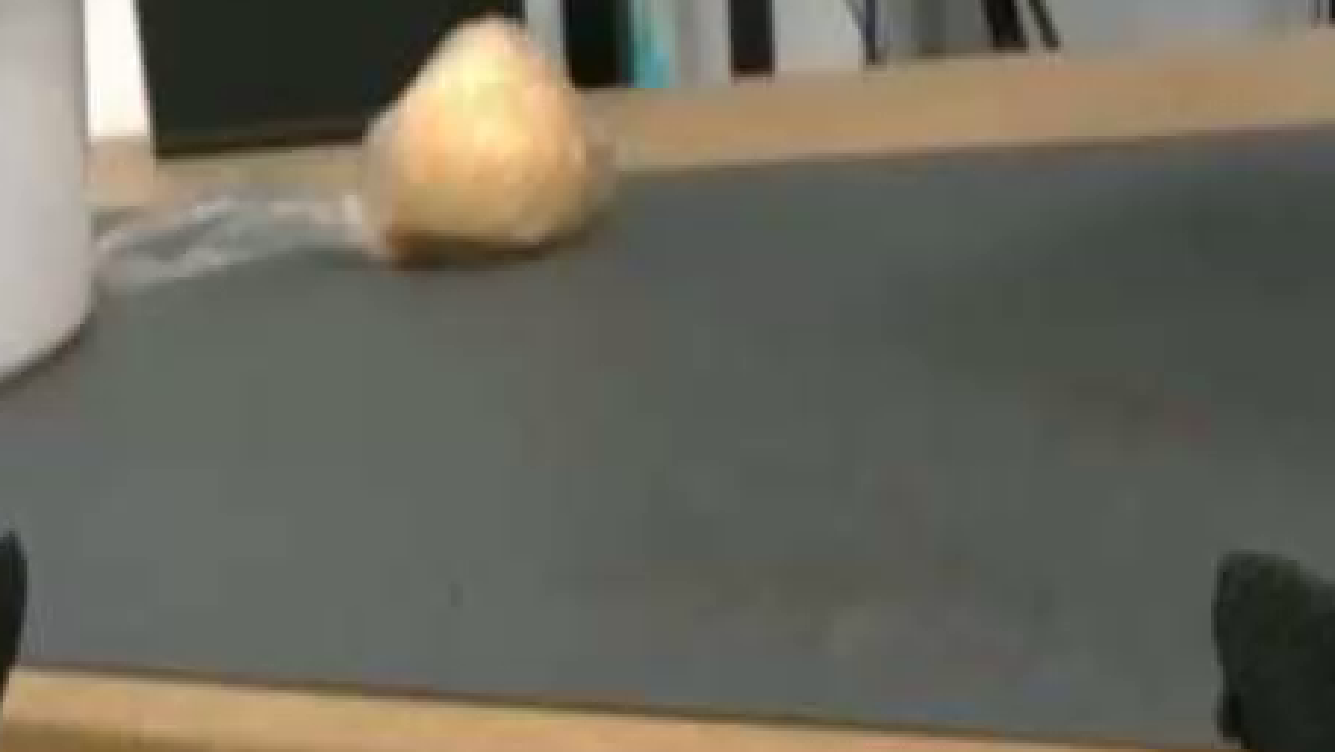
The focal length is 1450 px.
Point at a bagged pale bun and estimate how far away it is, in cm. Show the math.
Position in the image: (490, 166)
Opposite edges: (369, 140), (593, 140)
Apparent span = 593 - 369 = 224 px
Physical span ≈ 8.0 cm
Depth = focal length · physical span / apparent span = 1450 · 8.0 / 224 = 51.8 cm
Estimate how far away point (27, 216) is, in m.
0.456
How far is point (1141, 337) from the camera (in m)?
0.379
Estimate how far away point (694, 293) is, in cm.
46.6
